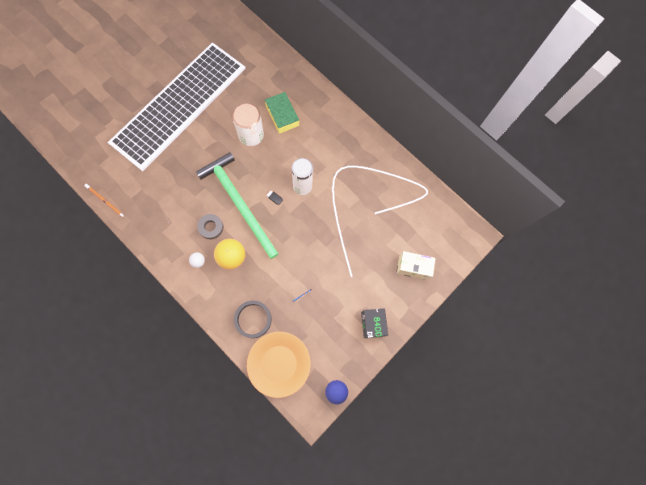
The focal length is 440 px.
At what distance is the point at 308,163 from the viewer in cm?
111.6

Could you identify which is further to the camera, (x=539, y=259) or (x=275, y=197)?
(x=539, y=259)

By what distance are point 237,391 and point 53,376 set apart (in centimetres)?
79.9

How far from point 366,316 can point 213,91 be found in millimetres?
780

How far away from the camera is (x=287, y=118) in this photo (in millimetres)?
1257

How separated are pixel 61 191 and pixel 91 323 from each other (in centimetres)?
67.1

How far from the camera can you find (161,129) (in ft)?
4.117

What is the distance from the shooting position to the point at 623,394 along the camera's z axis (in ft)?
6.563

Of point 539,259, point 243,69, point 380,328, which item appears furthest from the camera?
point 539,259

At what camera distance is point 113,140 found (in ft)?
4.060

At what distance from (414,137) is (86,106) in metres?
0.946

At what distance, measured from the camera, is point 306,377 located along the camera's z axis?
3.585ft

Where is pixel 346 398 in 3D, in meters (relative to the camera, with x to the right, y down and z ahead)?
(0.056, 0.375, 1.064)

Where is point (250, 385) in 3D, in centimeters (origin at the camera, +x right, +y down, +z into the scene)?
(-31.9, 63.2, 194.4)

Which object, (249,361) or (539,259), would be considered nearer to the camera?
(249,361)

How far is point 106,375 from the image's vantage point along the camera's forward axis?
1.931 metres

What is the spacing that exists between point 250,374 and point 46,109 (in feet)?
3.146

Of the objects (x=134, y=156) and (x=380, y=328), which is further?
(x=134, y=156)

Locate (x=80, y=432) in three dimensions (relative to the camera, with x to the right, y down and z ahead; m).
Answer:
(-1.029, 0.803, 1.869)

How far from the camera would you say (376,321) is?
3.605 feet

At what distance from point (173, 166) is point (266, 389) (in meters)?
0.661

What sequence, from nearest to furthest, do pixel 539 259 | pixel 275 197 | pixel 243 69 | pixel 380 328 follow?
pixel 380 328, pixel 275 197, pixel 243 69, pixel 539 259

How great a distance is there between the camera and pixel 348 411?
76.15 inches
